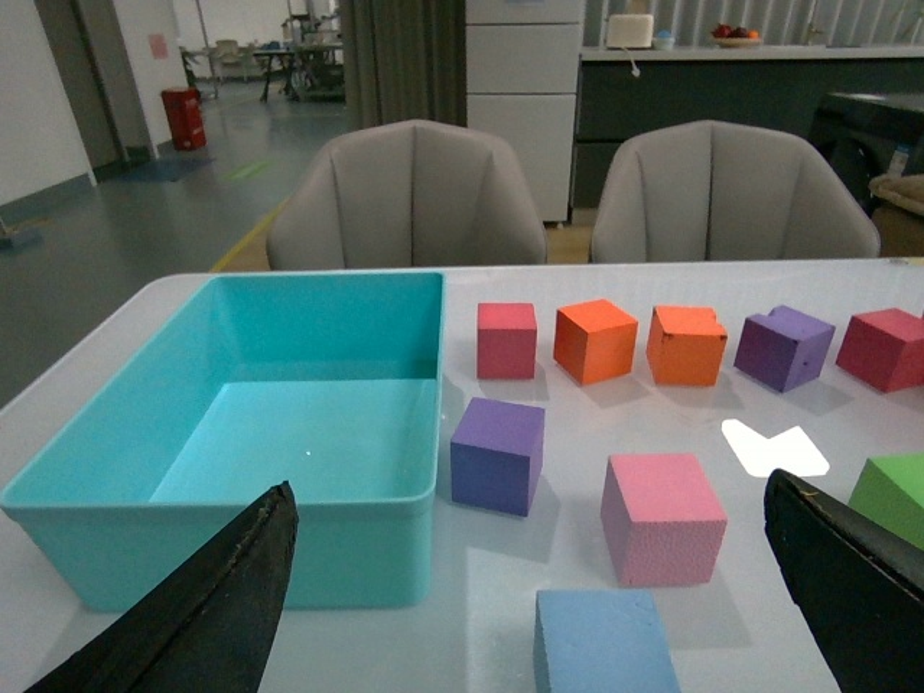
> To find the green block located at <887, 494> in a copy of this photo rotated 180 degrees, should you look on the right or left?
Left.
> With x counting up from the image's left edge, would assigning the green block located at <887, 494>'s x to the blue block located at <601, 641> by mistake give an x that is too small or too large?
Too large.
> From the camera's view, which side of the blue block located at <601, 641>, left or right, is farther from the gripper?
Right.
